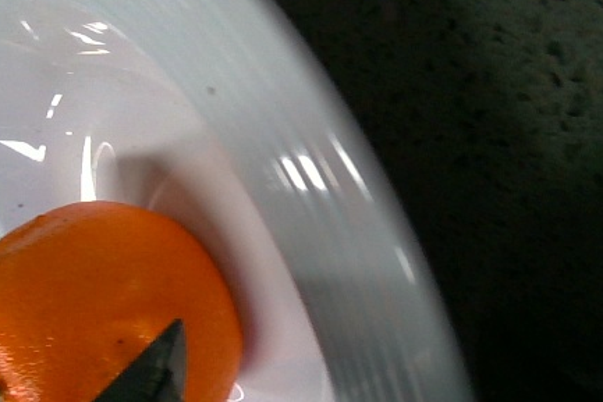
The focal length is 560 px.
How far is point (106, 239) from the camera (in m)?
0.131
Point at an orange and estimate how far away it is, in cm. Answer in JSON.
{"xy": [66, 299], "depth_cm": 12.3}
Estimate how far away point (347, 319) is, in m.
0.076
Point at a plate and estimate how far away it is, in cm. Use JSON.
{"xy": [99, 54], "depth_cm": 13.5}
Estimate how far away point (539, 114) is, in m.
0.079
